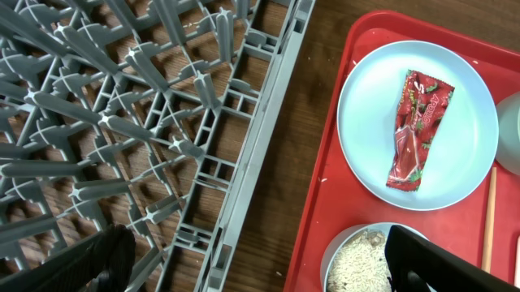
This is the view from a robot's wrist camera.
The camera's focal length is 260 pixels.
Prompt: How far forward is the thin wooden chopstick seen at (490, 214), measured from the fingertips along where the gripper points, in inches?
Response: 6.4 in

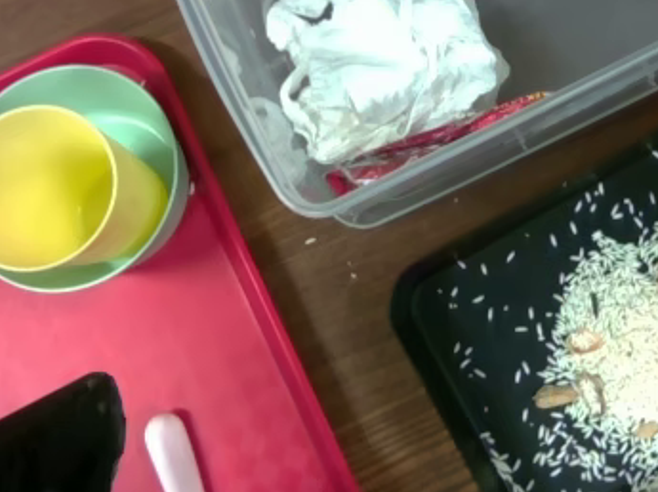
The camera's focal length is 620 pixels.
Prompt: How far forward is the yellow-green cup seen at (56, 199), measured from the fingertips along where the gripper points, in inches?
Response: 8.5 in

